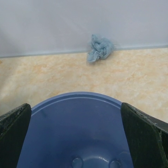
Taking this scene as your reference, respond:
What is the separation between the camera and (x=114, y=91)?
58.9cm

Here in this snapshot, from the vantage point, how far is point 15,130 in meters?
0.11

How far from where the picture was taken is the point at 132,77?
0.61 meters

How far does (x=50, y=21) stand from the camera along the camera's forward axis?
0.69 metres

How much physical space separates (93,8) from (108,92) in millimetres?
351

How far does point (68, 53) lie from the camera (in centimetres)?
79.2

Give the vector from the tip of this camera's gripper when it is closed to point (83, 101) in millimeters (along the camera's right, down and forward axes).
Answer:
(7, 9, 127)

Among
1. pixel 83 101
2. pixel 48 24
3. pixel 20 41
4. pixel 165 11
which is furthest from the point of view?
pixel 20 41

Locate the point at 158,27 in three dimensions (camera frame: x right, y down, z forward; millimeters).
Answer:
(320, -243, 651)

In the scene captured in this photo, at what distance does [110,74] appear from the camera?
645 millimetres

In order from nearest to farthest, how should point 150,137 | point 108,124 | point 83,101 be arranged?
point 150,137 < point 83,101 < point 108,124

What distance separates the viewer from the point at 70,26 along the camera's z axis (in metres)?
0.70

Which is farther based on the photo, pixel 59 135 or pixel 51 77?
pixel 51 77

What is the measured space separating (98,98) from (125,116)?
0.13 meters

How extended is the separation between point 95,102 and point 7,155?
189 mm

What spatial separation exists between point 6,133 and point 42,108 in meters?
0.18

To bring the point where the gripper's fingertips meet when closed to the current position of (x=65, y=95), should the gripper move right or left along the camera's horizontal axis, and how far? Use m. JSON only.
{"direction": "left", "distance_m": 0.025}

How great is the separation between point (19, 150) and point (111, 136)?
26.6 cm

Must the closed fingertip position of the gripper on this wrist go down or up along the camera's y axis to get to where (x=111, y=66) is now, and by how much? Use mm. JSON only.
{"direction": "up", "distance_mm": 101}

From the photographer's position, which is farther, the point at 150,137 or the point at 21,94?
the point at 21,94

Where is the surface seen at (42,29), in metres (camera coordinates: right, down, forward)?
(-0.202, -0.266, 0.730)

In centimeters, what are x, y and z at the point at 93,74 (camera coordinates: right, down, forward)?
(4.0, -4.3, 66.4)

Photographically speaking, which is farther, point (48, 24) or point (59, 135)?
point (48, 24)

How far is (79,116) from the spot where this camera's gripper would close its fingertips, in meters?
0.17

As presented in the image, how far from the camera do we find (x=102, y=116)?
29.5cm

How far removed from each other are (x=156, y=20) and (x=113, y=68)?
0.26m

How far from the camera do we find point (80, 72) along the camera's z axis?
2.245 ft
